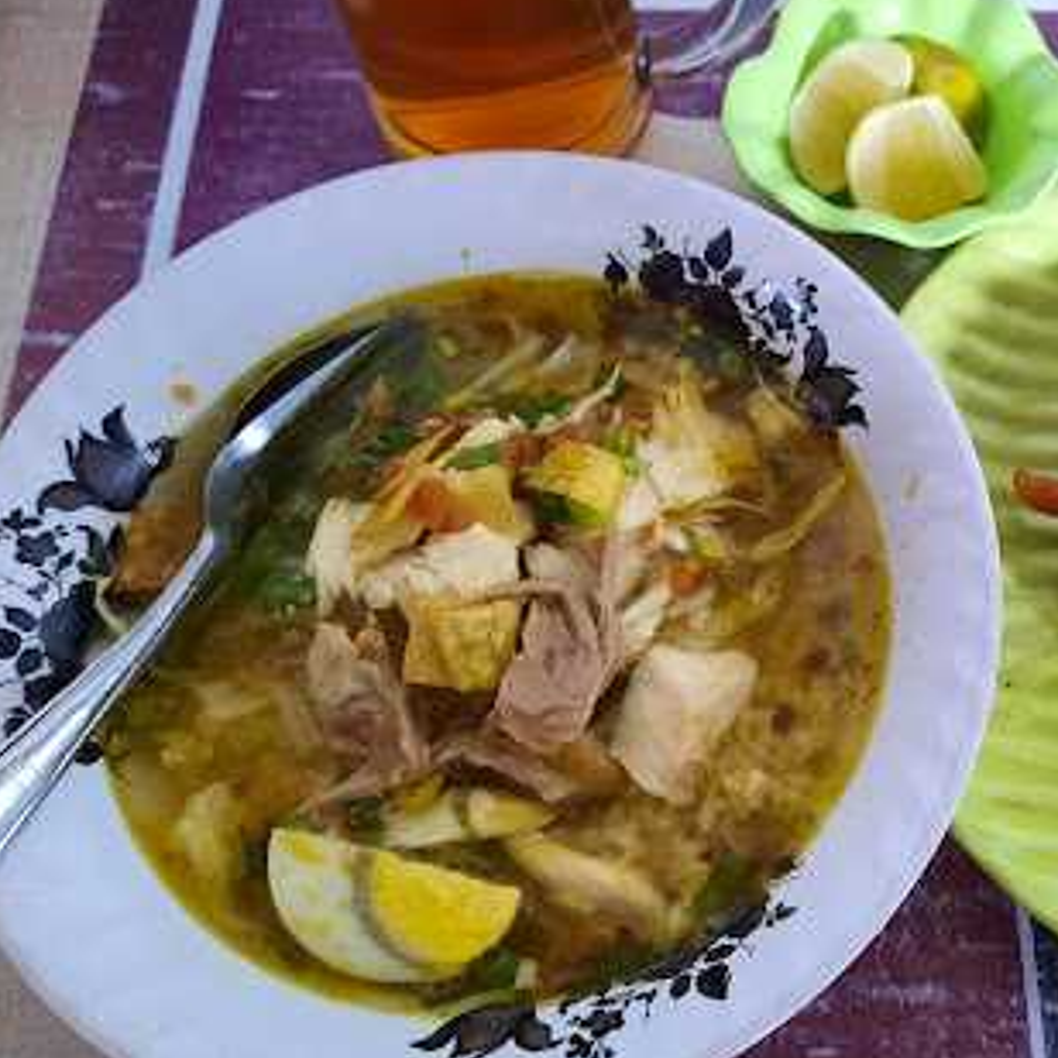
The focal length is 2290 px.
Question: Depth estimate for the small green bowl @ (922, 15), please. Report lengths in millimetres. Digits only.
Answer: 606

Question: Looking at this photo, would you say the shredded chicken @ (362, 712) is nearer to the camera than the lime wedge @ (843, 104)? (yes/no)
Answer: yes

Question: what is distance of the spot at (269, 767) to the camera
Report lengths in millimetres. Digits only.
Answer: 479

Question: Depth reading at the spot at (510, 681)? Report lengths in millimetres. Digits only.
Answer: 474

